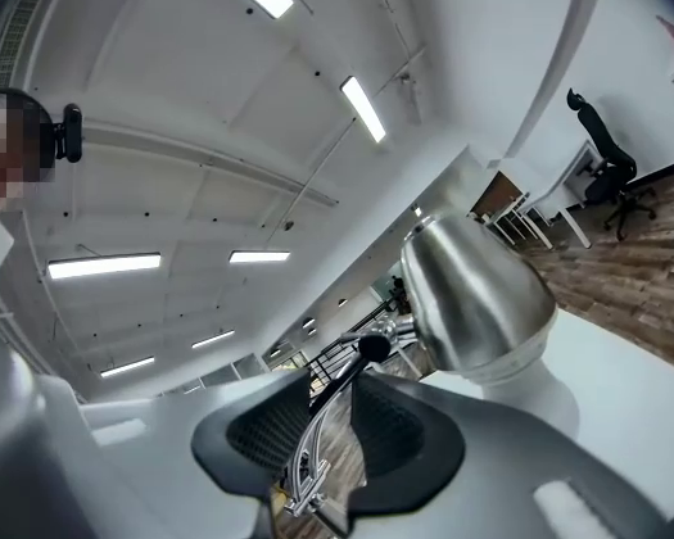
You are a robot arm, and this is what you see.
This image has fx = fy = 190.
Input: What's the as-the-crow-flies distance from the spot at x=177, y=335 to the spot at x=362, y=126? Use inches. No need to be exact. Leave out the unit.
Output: 263
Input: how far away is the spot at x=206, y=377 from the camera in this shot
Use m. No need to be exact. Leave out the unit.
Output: 4.24
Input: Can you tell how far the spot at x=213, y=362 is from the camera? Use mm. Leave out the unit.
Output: 4566
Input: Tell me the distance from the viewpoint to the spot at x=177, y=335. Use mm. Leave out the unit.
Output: 4315
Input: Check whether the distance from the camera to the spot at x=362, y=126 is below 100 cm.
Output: No
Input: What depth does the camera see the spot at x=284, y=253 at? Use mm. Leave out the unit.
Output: 3425
